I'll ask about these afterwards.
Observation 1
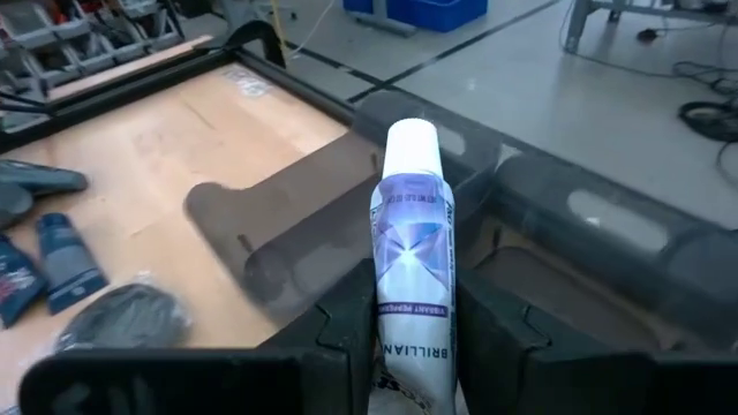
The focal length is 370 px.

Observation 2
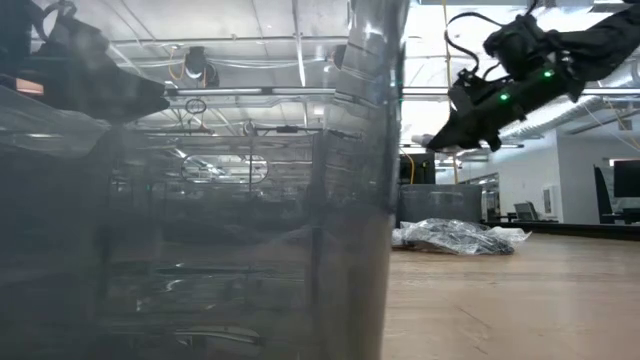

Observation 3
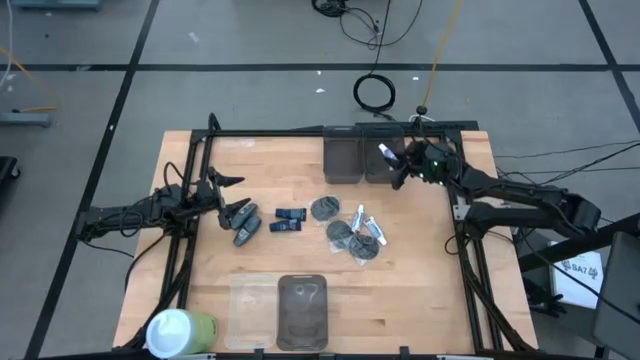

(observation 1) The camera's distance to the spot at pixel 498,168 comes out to 24.7 cm.
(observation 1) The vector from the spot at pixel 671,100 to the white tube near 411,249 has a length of 234.1 cm.
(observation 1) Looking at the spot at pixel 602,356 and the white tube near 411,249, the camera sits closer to the spot at pixel 602,356.
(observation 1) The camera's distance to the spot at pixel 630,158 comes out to 156.5 cm.
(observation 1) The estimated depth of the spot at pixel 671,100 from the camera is 182.2 cm.
